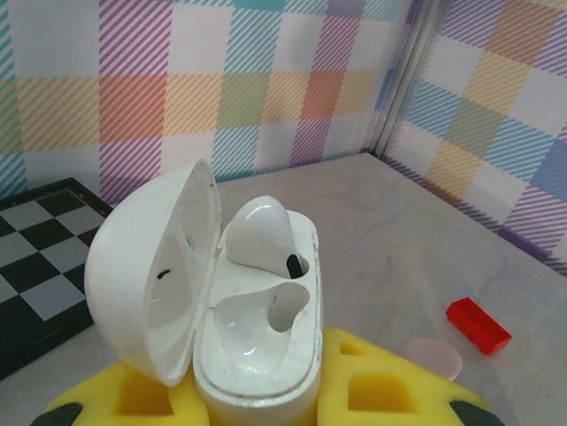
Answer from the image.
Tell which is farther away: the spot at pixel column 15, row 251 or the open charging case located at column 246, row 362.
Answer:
The spot at pixel column 15, row 251 is more distant.
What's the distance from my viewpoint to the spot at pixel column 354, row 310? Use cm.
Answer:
The depth is 50.0 centimetres.
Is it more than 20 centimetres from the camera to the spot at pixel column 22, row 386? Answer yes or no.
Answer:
yes
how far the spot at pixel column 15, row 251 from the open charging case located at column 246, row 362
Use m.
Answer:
0.415 metres
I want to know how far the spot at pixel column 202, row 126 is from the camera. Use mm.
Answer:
It's roughly 613 millimetres from the lens.
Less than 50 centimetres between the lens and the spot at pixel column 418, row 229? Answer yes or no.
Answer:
no
